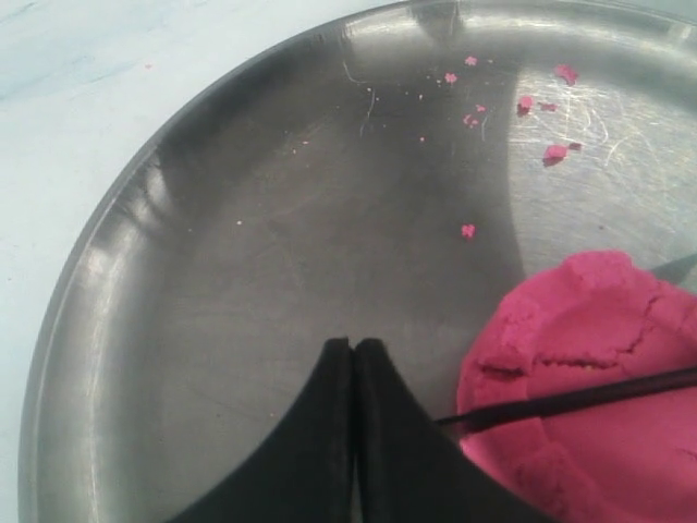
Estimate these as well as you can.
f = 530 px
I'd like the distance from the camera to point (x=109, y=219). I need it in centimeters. roughly 17.1 cm
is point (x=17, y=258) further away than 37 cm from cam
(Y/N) N
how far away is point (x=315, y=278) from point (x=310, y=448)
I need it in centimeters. roughly 8.0 cm
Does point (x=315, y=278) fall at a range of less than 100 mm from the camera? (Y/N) N
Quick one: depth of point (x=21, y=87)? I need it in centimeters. roughly 20.8 cm
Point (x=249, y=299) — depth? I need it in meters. roughly 0.151 m
